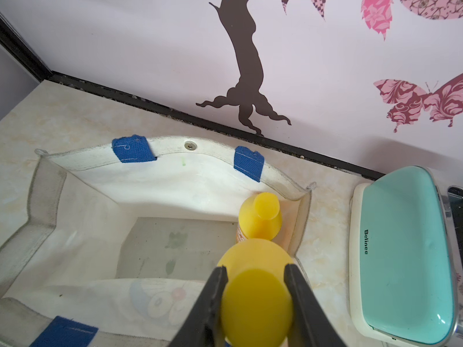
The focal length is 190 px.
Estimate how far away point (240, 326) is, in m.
0.071
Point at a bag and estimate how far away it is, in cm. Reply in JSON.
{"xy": [85, 266], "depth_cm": 25.3}
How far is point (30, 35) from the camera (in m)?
0.470
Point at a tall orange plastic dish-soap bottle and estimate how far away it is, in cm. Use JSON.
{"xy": [260, 219], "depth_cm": 20.2}
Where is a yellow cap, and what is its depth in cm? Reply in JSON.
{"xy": [256, 301], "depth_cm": 7.3}
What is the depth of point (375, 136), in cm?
47.3
